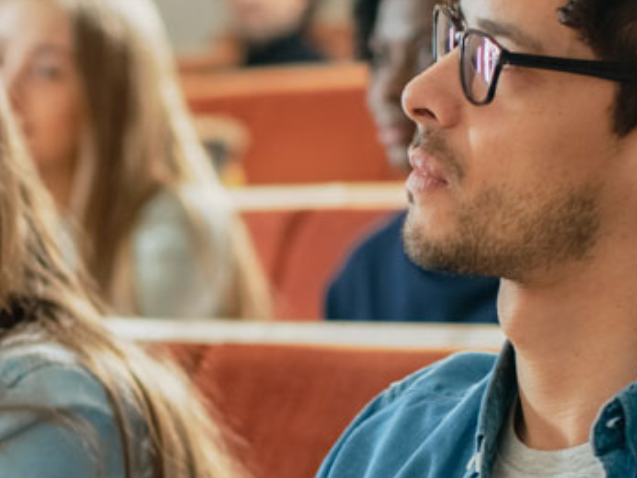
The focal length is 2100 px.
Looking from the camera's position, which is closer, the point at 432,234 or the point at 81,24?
the point at 432,234

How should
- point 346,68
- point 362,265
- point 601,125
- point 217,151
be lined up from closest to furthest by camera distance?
point 601,125
point 362,265
point 217,151
point 346,68

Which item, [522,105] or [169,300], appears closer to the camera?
[522,105]

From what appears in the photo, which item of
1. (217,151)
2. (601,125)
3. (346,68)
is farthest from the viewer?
(346,68)

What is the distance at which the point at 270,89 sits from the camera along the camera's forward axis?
163 inches

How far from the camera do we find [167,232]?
2.79 metres

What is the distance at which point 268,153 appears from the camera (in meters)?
4.15

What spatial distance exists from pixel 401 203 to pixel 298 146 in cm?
143

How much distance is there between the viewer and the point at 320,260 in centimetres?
284

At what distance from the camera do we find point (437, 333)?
1.76m

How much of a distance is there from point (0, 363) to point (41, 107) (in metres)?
1.28

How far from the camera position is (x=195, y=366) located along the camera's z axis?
6.16ft

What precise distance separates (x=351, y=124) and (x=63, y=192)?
1193 mm

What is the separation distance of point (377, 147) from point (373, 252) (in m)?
1.50

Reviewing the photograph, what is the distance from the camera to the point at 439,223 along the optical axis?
1233 millimetres

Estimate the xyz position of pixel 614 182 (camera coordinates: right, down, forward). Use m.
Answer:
(0.17, -0.03, 1.22)

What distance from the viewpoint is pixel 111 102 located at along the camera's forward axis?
2.87 meters

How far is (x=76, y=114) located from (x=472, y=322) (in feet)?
2.69

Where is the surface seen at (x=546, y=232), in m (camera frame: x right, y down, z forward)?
(0.13, 0.00, 1.21)

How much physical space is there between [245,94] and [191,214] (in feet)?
4.70

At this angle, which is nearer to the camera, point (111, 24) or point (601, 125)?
point (601, 125)

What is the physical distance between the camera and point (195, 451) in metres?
1.65

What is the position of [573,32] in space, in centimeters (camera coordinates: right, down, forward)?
(15, -12, 121)
